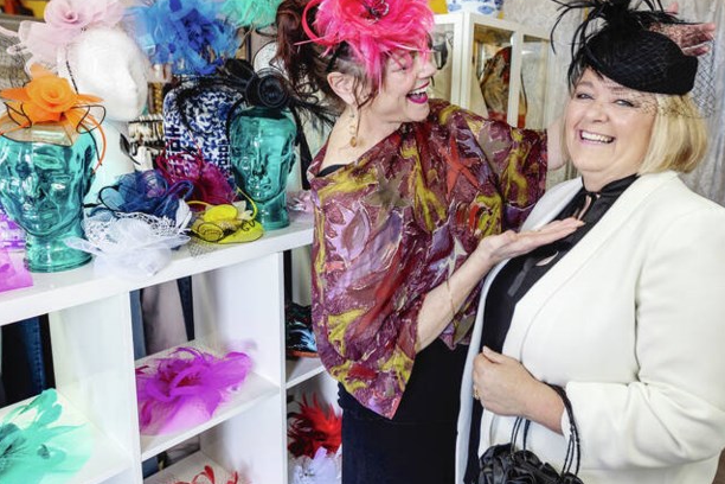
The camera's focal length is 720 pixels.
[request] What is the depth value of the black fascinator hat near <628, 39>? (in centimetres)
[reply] 113.2
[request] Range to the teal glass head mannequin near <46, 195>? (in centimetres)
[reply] 117.2
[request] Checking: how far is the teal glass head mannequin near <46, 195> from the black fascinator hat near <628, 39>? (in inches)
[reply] 37.9
